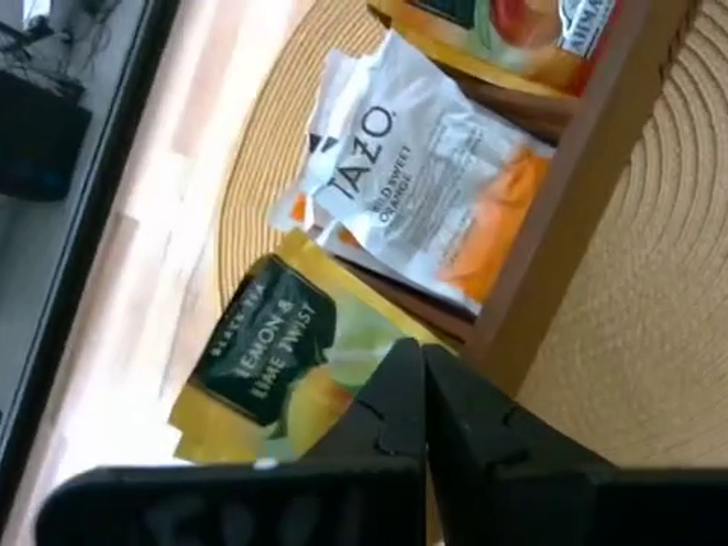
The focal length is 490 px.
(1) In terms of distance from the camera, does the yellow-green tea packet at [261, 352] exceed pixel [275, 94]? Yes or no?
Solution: No
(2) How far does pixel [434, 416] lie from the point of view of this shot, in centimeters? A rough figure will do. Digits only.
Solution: 9
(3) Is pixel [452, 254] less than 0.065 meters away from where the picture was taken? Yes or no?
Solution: No
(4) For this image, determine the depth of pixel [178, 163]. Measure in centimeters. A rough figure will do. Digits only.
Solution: 37
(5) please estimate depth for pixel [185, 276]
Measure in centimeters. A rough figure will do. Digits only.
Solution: 34
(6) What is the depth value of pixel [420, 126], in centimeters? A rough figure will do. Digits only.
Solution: 15
